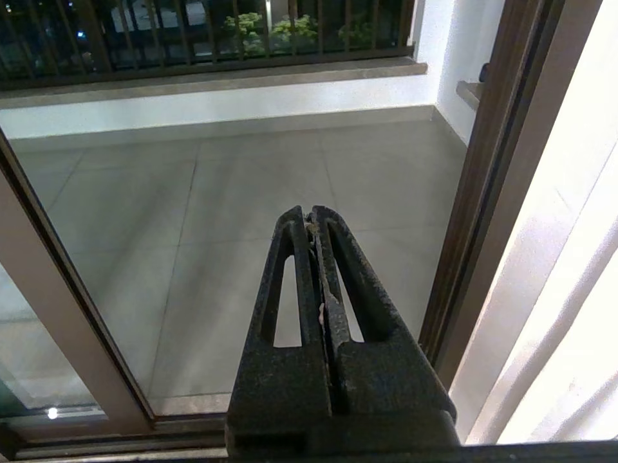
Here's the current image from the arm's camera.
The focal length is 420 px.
distance from camera to the pale curtain at (602, 256)? [cm] -> 36.8
distance from camera to point (533, 108)? [cm] -> 39.3
distance from camera to point (584, 60)? [cm] -> 34.2
distance from camera to point (526, 295)? [cm] -> 46.4
